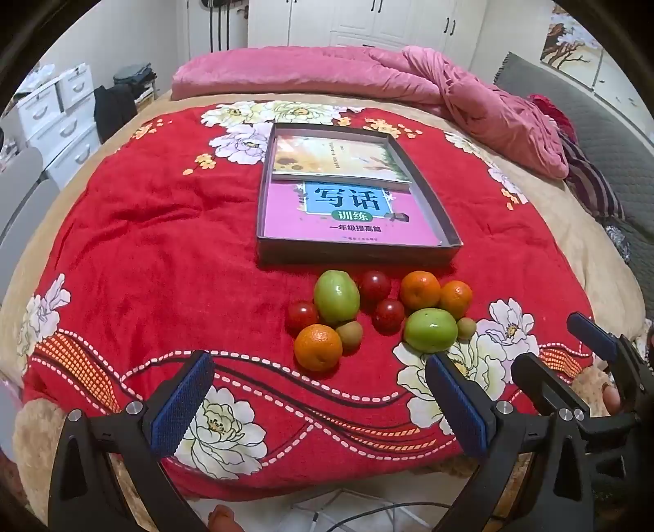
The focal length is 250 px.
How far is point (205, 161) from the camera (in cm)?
33.2
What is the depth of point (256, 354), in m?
0.199
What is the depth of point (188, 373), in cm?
8.7
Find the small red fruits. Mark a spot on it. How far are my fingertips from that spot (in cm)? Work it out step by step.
Where the fingertips would meet: at (321, 345), depth ≈ 13.1 cm
Small red fruits: at (387, 315), depth ≈ 22.5 cm
Ahead = object depth − fingertip depth = 22.5 − 13.1 = 9.4 cm
Right of the fingertips ≈ 6.1 cm
Down from the fingertips ≈ -0.2 cm
Total distance = √(ahead² + right² + down²) = √(9.4² + 6.1² + (-0.2)²) = 11.2 cm
